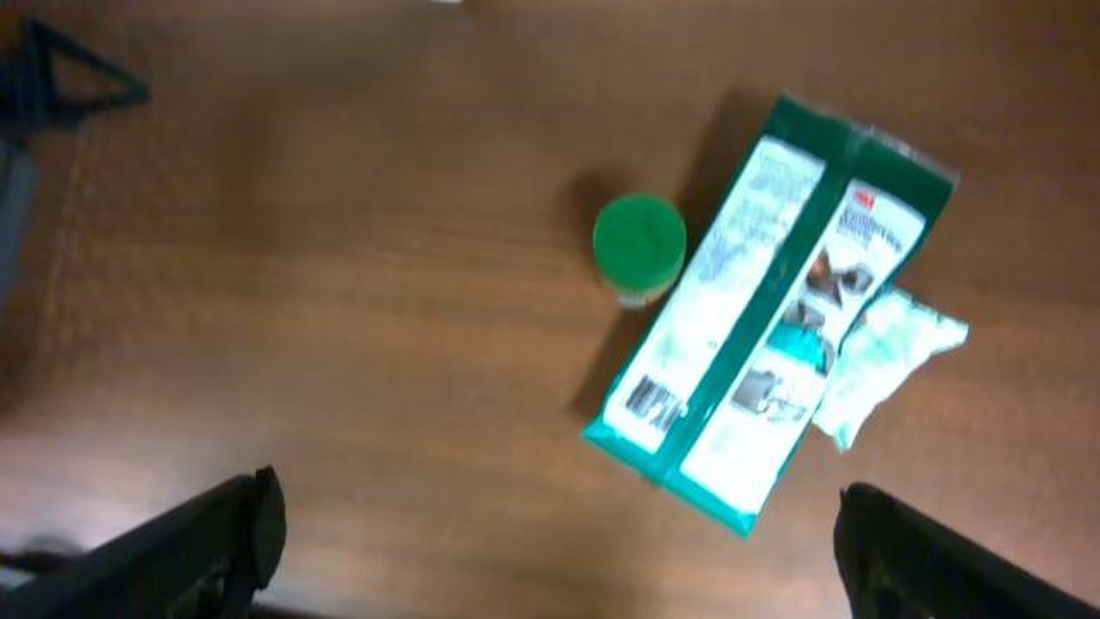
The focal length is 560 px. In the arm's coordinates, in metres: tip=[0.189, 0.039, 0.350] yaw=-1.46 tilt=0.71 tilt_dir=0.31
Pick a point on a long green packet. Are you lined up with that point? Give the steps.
Long green packet: at (837, 196)
Where the gripper would land if lowered straight down: (623, 472)
Gap right in the picture ≈ 0.161 m
Gap up in the picture ≈ 0.192 m
Picture right, in the arm's axes = (cos(yaw), sin(yaw)) = (cos(-1.46), sin(-1.46)) = (0.111, -0.994)
Picture up, in the arm's axes = (-sin(yaw), cos(yaw)) = (0.994, 0.111)
Move = gap right * picture right + gap up * picture up = 0.161 * (0.111, -0.994) + 0.192 * (0.994, 0.111) = (0.209, -0.139) m
Target = tip + move = (0.189, 0.039) + (0.209, -0.139) = (0.398, -0.100) m
Distance to move = sqrt(0.209^2 + (-0.139)^2) = 0.251 m
Lined up (within 0.02 m)? 0.251 >= 0.02, so no
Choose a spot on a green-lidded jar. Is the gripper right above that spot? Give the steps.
Green-lidded jar: at (640, 234)
Where the gripper would land if lowered straight down: (623, 472)
Gap right in the picture ≈ 0.020 m
Gap up in the picture ≈ 0.163 m
Picture right, in the arm's axes = (cos(yaw), sin(yaw)) = (cos(-1.46), sin(-1.46)) = (0.111, -0.994)
Picture up, in the arm's axes = (-sin(yaw), cos(yaw)) = (0.994, 0.111)
Move = gap right * picture right + gap up * picture up = 0.020 * (0.111, -0.994) + 0.163 * (0.994, 0.111) = (0.164, -0.002) m
Target = tip + move = (0.189, 0.039) + (0.164, -0.002) = (0.353, 0.037) m
Distance to move = sqrt(0.164^2 + (-0.002)^2) = 0.164 m
Lined up (within 0.02 m)? 0.164 >= 0.02, so no
